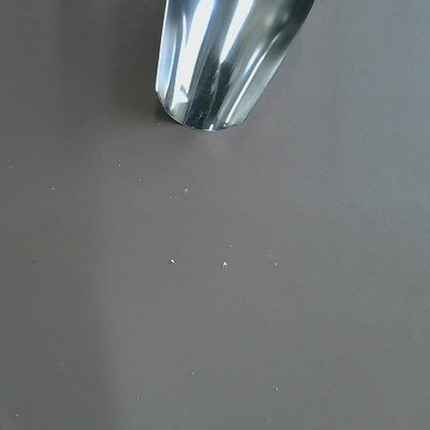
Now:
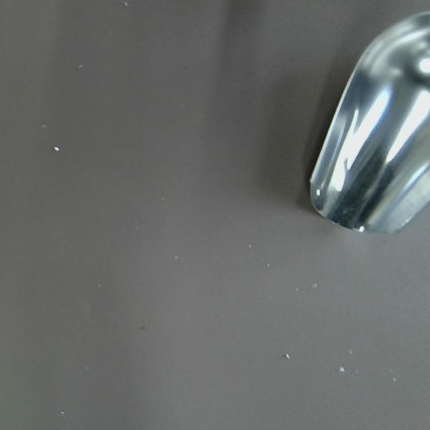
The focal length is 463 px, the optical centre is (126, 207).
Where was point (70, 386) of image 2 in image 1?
out of view
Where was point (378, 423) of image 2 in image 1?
[268, 307]
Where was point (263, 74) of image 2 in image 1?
[102, 1]
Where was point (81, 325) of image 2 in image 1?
out of view
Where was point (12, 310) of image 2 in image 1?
out of view
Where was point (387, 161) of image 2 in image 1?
[222, 59]
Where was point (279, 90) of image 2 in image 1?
[119, 14]
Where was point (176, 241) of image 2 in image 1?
[51, 173]
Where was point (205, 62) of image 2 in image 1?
out of view
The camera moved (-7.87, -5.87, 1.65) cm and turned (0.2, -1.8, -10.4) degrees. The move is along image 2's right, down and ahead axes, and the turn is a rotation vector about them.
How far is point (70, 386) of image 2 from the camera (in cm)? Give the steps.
Same point in image 1: out of view, so can't triangulate
Estimated depth ≈ 34.7 cm
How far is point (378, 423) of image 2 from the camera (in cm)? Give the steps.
Same point in image 1: (268, 307)
Lens distortion: small
Without the rotation = (268, 307) rotated by (-0.2, 1.8, 10.4) degrees = (263, 335)
Disparity in x = 263 − 378 = -115 px
Pixels from centre = 263 − 126 = 137 px
Depth = (focal length × move right − pixels from centre × move ahead) / disparity = (463 × (-7.87) − 137 × 1.65) / (-115) = (-3643.81 − 226.05) / (-115) = -3869.86 / (-115) = 33.7 cm
